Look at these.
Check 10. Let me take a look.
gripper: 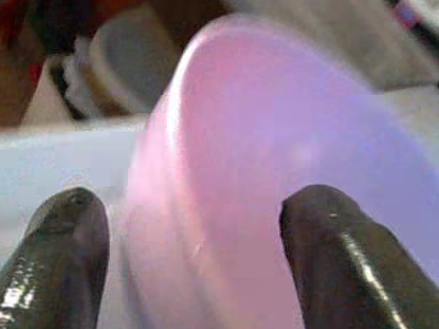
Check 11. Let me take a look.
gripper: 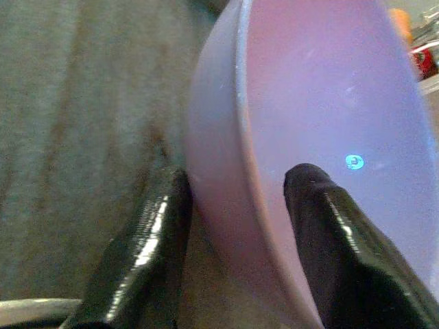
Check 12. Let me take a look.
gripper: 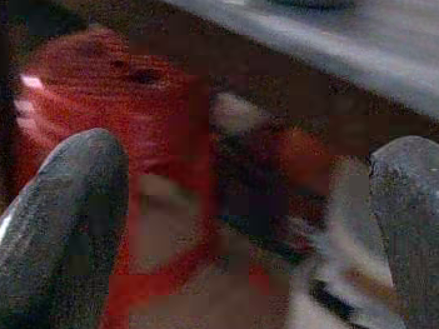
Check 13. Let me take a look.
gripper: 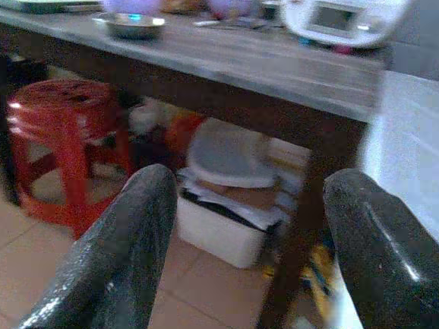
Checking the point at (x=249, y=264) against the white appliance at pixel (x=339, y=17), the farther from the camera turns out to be the point at (x=249, y=264).
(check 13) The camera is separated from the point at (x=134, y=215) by 0.071m.
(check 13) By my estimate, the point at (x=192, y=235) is 1.052m from the camera.
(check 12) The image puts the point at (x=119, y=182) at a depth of 0.094m.
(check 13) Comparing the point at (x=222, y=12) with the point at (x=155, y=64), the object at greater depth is the point at (x=222, y=12).
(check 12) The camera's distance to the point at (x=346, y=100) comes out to 0.370m.
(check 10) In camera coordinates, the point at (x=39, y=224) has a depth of 0.079m.
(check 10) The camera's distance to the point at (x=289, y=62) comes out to 0.175m.
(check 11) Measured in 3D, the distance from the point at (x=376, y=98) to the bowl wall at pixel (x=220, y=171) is 0.167m.
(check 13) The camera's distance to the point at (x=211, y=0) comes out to 0.951m.
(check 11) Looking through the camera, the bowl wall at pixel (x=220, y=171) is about 0.076m away.
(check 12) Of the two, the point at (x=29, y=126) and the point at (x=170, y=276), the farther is the point at (x=170, y=276).
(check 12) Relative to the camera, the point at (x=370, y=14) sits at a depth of 0.398m.
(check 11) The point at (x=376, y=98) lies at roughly 0.193m from the camera.
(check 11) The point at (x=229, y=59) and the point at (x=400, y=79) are 0.171m apart.
